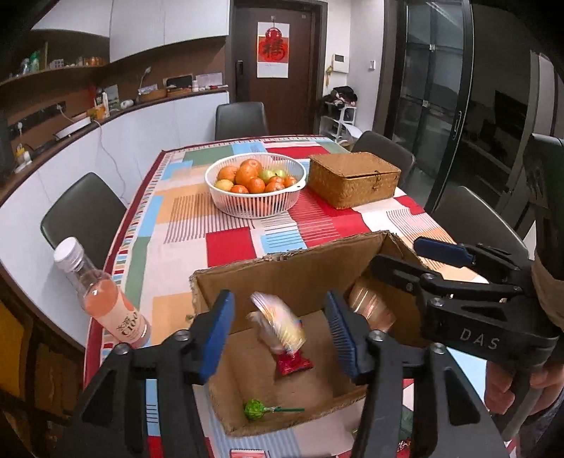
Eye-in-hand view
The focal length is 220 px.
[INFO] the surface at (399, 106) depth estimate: 139.5 centimetres.
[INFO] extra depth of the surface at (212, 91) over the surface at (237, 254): 99.1 centimetres.
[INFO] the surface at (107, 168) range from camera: 102.0 centimetres.
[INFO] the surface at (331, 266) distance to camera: 24.7 centimetres.
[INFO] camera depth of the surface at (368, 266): 27.9 centimetres.
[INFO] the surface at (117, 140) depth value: 112.8 centimetres.
